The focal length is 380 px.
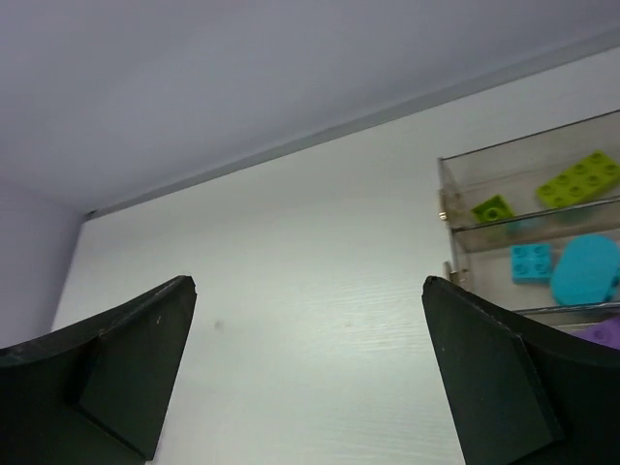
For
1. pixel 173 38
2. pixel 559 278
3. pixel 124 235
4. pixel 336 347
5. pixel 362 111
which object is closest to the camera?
pixel 559 278

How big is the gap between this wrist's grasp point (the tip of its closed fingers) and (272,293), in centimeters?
36.8

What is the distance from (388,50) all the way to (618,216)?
30.1cm

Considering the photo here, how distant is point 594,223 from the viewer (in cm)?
33.0

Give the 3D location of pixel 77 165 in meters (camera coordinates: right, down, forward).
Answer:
(-0.447, -0.129, 0.740)

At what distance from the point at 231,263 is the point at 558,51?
496mm

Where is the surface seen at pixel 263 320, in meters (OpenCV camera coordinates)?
(-0.056, 0.117, 0.500)

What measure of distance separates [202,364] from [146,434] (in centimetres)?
44.8

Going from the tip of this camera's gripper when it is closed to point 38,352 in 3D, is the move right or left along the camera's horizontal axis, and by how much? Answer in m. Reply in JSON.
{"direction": "left", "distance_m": 0.054}

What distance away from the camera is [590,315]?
0.299 metres

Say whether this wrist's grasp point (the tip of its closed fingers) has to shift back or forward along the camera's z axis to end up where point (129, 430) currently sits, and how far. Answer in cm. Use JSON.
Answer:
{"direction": "back", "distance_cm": 5.1}

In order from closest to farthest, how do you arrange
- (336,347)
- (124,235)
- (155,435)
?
1. (155,435)
2. (336,347)
3. (124,235)

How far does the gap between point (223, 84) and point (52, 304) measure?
0.657 meters

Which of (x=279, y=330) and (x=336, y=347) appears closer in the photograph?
(x=336, y=347)

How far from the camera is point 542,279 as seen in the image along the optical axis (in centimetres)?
33.2

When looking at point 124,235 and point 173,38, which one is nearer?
point 173,38

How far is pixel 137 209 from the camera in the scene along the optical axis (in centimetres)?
78.1

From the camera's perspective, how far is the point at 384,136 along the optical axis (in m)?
0.507

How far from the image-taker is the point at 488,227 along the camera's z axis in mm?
339

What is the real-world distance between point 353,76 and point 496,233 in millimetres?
280

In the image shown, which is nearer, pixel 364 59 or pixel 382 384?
pixel 382 384

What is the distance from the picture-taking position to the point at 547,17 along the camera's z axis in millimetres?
411

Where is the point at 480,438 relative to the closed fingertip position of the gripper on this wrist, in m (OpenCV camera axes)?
(0.046, 0.034, -0.050)

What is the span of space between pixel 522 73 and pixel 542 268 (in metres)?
0.252

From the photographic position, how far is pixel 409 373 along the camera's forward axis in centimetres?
37.8

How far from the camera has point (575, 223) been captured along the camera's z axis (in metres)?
0.335

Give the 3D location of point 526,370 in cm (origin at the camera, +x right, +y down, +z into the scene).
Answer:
(4.5, 2.8, 7.7)
